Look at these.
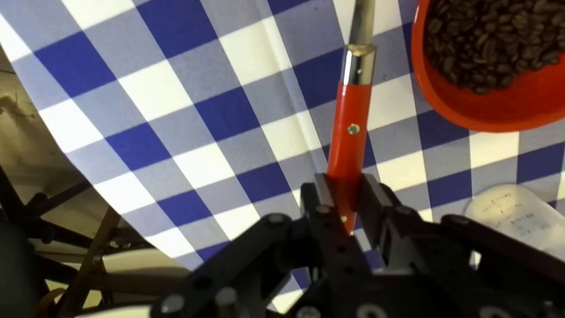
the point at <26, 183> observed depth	1.301 metres
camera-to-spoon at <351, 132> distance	0.146 metres
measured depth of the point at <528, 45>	0.245 metres
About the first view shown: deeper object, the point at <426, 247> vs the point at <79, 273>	The point at <79, 273>
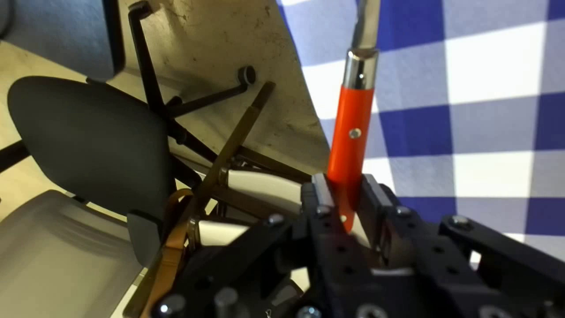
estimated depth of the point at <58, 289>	0.928 metres
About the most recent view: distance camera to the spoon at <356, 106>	0.138 metres
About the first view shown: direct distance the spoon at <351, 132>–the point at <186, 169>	0.207 metres
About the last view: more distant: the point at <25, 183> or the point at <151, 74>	The point at <25, 183>
